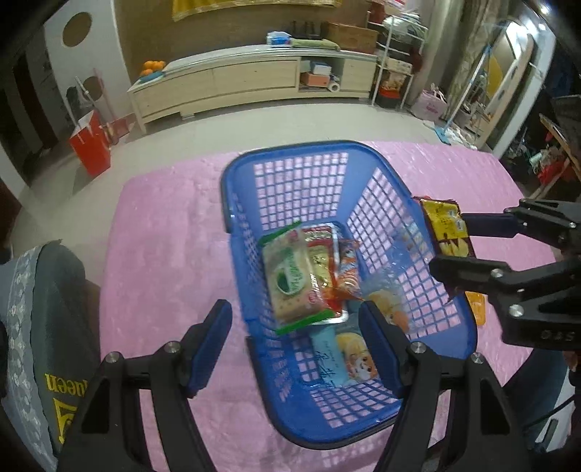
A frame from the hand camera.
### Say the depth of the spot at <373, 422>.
Around 0.102 metres.

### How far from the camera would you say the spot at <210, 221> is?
Around 0.321 metres.

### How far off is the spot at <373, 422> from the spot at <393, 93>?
Around 1.904 metres.

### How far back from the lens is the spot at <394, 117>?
Around 1.363 metres.

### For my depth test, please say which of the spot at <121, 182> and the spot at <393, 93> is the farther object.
The spot at <393, 93>.

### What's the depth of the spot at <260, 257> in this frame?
Around 0.288 metres.

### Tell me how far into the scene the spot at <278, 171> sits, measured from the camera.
Around 0.234 metres.

